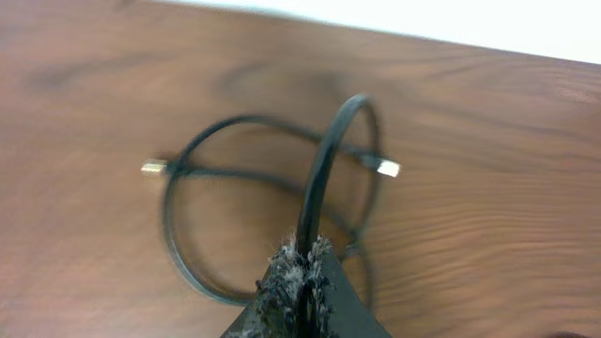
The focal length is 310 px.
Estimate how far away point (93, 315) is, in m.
0.19
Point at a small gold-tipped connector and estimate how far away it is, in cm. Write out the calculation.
Location: (155, 165)
Edges: (142, 167), (165, 167)
Apparent span = 165 - 142 = 23 px
True span ≈ 1.7 cm
Depth = focal length × true span / apparent span = 310 × 1.7 / 23 = 22.9 cm
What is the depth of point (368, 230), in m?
0.25
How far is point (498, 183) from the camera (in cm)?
29.6
